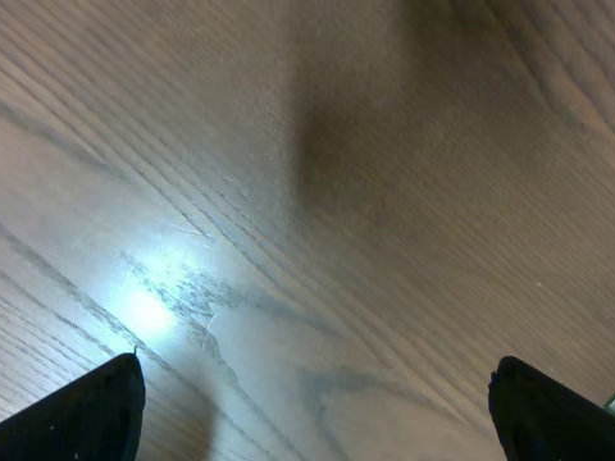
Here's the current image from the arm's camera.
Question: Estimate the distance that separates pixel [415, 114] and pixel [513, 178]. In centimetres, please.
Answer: Roughly 7.0 centimetres in a straight line.

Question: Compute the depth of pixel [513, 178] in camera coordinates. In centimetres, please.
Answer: That's 24.1 centimetres.

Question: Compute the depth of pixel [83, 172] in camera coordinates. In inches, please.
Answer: About 8.8 inches.

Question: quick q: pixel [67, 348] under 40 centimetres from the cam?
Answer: yep

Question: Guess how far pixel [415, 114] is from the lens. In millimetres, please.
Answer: I'd say 231 millimetres.

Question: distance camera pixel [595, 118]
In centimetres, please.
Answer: Looks like 23.8 centimetres.

